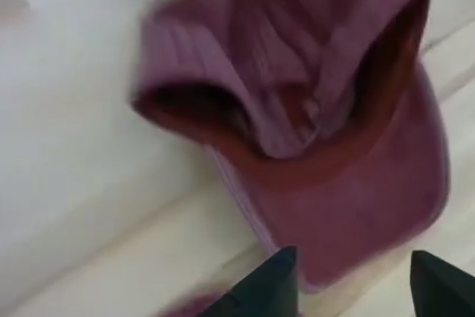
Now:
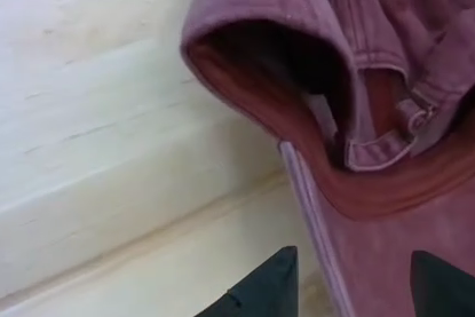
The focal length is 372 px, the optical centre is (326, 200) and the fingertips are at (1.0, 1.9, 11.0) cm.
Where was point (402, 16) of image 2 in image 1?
[296, 38]
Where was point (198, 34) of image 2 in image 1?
[137, 98]
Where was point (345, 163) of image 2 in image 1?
[262, 153]
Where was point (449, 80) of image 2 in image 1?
[330, 83]
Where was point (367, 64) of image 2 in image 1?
[274, 81]
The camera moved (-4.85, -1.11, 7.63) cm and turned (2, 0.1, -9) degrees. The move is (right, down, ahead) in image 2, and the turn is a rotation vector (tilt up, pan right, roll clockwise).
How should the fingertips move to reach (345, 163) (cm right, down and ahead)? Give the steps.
Same point in image 1: (262, 153)
Lens distortion: small
Corrected for the turn = (262, 153) rotated by (-2, -0.1, 9) degrees = (269, 157)
Parallax in x = 269 - 345 = -76 px
Pixels from centre = 269 - 326 = -57 px
Depth = (focal length * move right - pixels from centre * move ahead) / parallax = (372 * (-4.85) - (-57) * 7.63) / (-76) = (-1804.2 - (-434.91)) / (-76) = -1369.29 / (-76) = 18.0 cm
Right of the camera = (x - centre x) * depth / focal length = (345 - 326) * 18.0 / 372 = 0.9 cm
Down from the camera = (y - centre y) * depth / focal length = (163 - 200) * 18.0 / 372 = -1.8 cm
Offset = (right, down, depth) - fingertips = (0.9, -1.8, 18.0) - (1.0, 1.9, 11.0) = (-0.1, -3.7, 7.0) cm
Would closing now pinch that exact spot? no
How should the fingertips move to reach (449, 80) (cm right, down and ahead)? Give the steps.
Same point in image 1: (330, 83)
Lens distortion: small
Corrected for the turn = (330, 83) rotated by (-2, -0.1, 9) degrees = (346, 99)
Parallax in x = 346 - 449 = -103 px
Pixels from centre = 346 - 326 = 20 px
Depth = (focal length * move right - pixels from centre * move ahead) / parallax = (372 * (-4.85) - 20 * 7.63) / (-103) = (-1804.2 - 152.6) / (-103) = -1956.8 / (-103) = 19.0 cm
Right of the camera = (x - centre x) * depth / focal length = (449 - 326) * 19.0 / 372 = 6.3 cm
Down from the camera = (y - centre y) * depth / focal length = (80 - 200) * 19.0 / 372 = -6.1 cm
Offset = (right, down, depth) - fingertips = (6.3, -6.1, 19.0) - (1.0, 1.9, 11.0) = (5.3, -8.0, 8.0) cm
Would closing now pinch that exact spot? no
